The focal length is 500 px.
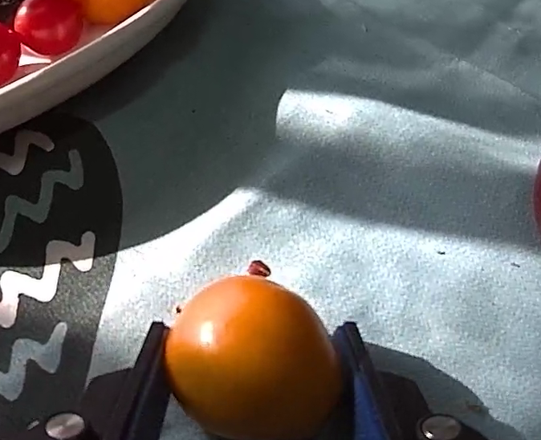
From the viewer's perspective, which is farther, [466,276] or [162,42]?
[162,42]

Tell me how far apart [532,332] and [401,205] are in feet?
0.190

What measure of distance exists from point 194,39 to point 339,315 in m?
0.140

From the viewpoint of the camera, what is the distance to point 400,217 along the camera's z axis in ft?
0.499

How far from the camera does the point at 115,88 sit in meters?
0.189

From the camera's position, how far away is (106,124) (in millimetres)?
177

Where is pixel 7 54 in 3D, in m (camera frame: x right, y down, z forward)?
(-0.110, -0.069, 0.178)

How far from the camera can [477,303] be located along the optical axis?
0.439ft

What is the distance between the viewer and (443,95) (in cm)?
18.3

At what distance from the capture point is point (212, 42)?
207 mm

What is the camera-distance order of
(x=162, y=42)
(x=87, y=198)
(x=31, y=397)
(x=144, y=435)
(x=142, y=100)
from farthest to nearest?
(x=162, y=42)
(x=142, y=100)
(x=87, y=198)
(x=31, y=397)
(x=144, y=435)

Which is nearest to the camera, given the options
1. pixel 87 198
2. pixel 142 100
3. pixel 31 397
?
pixel 31 397

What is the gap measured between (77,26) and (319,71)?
0.107 m

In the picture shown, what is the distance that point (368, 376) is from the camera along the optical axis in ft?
0.319

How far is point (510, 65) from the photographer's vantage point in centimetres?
19.3

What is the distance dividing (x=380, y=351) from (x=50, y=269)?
10.2 cm

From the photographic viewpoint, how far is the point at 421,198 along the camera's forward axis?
15.5 cm

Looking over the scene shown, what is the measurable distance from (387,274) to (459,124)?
6.9cm

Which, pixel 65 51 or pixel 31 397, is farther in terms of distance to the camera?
pixel 65 51

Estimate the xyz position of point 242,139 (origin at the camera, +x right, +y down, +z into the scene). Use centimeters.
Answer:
(-1.0, -2.8, 17.3)

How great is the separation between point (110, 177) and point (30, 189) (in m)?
0.030

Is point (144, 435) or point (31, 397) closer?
point (144, 435)

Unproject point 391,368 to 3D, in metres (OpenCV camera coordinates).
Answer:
(0.032, 0.039, 0.125)
